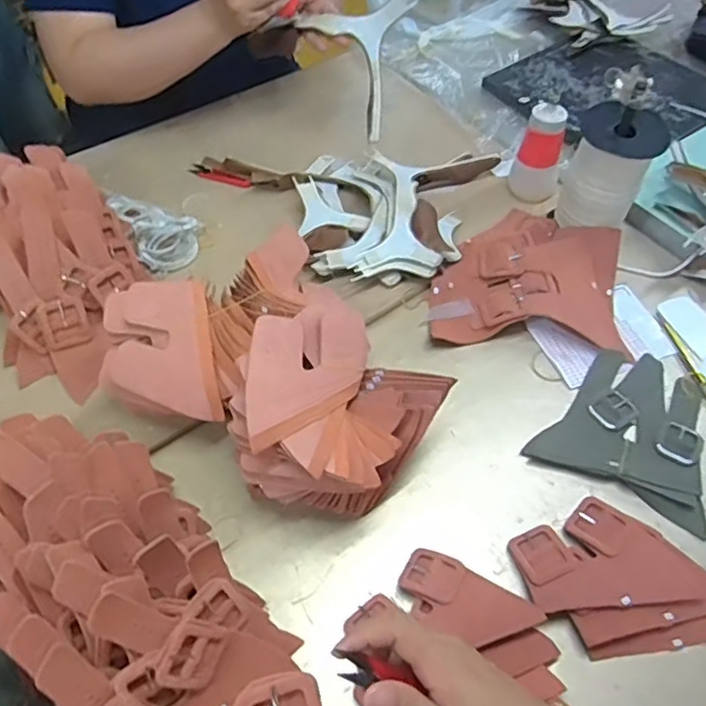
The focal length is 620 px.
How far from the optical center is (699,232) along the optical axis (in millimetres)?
765

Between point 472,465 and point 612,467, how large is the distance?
137 millimetres

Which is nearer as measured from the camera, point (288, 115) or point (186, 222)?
point (186, 222)

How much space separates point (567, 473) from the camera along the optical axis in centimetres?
63.1

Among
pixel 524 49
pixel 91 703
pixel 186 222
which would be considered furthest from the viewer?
pixel 524 49

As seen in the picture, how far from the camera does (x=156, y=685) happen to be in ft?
1.52

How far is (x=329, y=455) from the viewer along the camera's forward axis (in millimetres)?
528

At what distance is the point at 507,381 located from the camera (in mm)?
697

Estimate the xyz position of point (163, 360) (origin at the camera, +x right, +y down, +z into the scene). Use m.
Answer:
(-0.188, 0.007, 0.620)

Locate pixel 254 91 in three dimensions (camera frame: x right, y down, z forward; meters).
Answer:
(-0.167, -0.446, 1.050)

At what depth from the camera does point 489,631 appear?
519 millimetres

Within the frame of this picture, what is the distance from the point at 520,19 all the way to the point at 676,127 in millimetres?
393

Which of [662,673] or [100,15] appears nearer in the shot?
[662,673]

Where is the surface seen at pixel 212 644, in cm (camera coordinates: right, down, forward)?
(-10.9, 22.7, 48.9)

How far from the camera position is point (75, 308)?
2.262 feet

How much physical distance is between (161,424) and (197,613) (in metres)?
0.22

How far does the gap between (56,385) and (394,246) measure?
0.42 meters

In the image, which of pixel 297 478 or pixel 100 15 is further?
pixel 100 15

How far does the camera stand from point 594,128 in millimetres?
689

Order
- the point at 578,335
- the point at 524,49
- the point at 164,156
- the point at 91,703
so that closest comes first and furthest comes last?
the point at 91,703
the point at 578,335
the point at 164,156
the point at 524,49

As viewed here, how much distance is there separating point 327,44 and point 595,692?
81.4 cm

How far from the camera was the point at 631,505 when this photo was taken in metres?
0.61

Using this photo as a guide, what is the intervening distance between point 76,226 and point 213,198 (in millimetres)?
237
